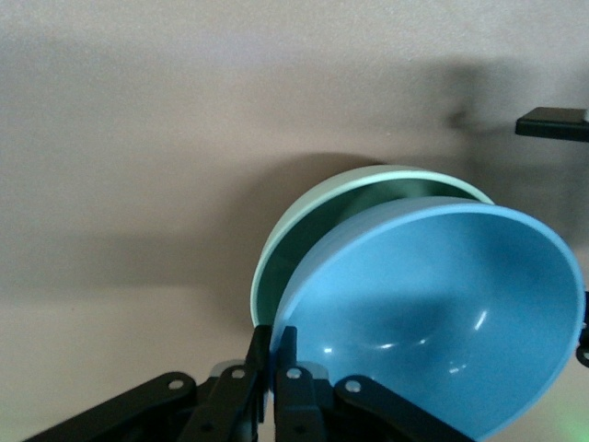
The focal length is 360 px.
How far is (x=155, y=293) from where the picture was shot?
227 mm

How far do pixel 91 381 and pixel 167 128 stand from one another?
0.647 ft

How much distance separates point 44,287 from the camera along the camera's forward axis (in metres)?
0.216

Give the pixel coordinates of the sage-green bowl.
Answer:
(308, 216)

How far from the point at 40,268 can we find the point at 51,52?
12.2 centimetres

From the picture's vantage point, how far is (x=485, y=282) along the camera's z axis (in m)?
0.176

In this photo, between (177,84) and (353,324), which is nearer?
(177,84)

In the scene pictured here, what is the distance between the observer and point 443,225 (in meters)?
0.169

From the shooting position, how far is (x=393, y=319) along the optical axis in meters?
0.194

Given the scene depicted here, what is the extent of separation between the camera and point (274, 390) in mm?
113

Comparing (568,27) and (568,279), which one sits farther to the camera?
(568,27)

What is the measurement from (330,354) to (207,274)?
0.091 meters

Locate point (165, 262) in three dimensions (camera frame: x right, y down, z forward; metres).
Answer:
(-0.081, 0.023, 0.217)

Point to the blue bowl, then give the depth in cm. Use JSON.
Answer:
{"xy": [443, 313], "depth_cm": 19.0}

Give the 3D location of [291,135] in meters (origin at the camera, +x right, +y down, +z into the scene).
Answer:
(-0.003, -0.047, 0.190)

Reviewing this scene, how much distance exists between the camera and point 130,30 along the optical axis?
0.159 meters

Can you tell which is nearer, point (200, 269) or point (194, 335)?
point (200, 269)

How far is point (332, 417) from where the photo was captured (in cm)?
10.8

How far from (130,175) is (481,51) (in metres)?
0.194
